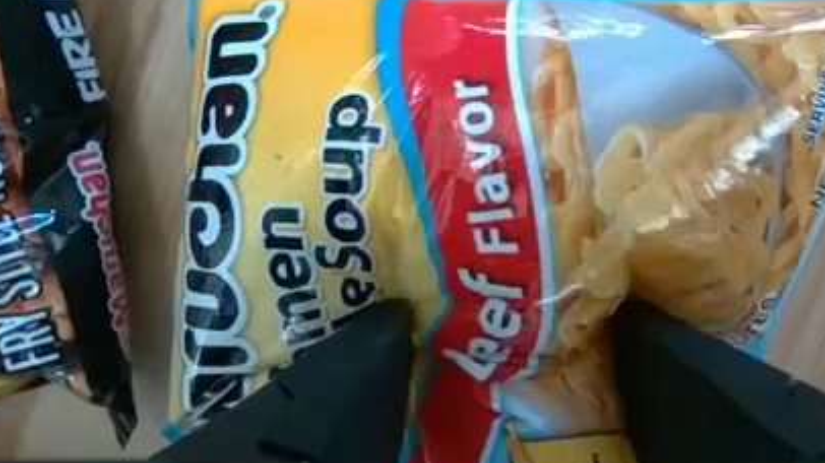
Under 6 cm from my fingertips to the blue-edged beef packet at (543,149)? Answer in JSON.
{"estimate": true}
